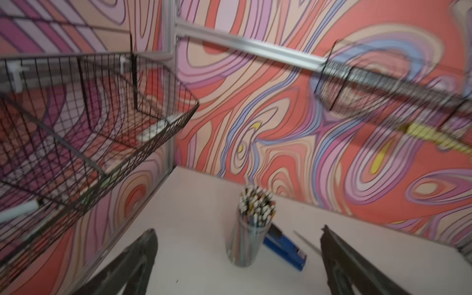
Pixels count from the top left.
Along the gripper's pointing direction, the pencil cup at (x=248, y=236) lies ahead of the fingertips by 17.8 cm.
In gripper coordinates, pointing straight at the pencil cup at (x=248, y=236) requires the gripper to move down.
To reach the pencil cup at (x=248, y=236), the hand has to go right.
